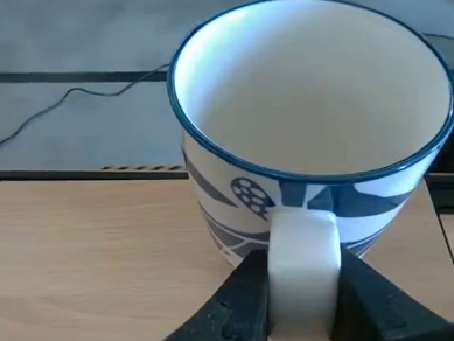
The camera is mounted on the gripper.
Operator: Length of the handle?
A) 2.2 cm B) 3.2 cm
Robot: B) 3.2 cm
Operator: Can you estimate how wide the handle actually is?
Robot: 1.6 cm
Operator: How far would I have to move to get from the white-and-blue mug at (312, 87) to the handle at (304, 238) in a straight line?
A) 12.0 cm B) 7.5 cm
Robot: B) 7.5 cm
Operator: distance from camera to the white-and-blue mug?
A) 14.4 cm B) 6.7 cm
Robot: A) 14.4 cm
